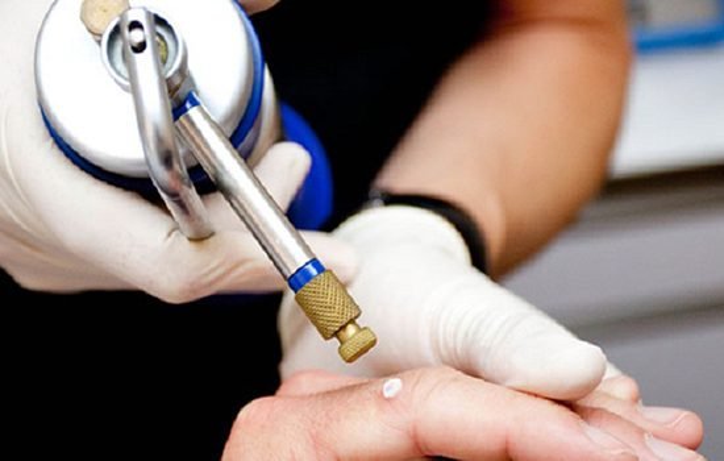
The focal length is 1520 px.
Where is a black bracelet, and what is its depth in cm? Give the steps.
Position in the image: (446, 214)
Opposite edges: (373, 190), (485, 245)
Apparent size = √((485 - 373)² + (245 - 190)²) = 125 px
Actual size ≈ 5.1 cm
Distance = focal length · actual size / apparent size = 1520 · 5.1 / 125 = 62.0 cm
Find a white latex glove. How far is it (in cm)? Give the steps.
Position in the image: (440, 314)
Opposite edges: (287, 295), (603, 369)
Apparent size = √((603 - 287)² + (369 - 295)²) = 325 px
Actual size ≈ 11.6 cm
Distance = focal length · actual size / apparent size = 1520 · 11.6 / 325 = 54.3 cm
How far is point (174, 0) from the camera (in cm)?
46.9
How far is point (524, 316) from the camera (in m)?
0.505
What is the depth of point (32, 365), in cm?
64.5
